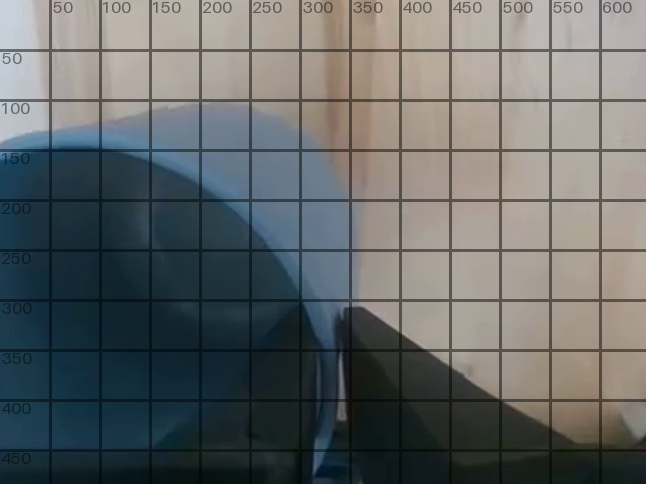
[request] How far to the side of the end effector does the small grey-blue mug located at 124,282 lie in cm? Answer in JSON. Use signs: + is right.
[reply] {"right_cm": -5.4}
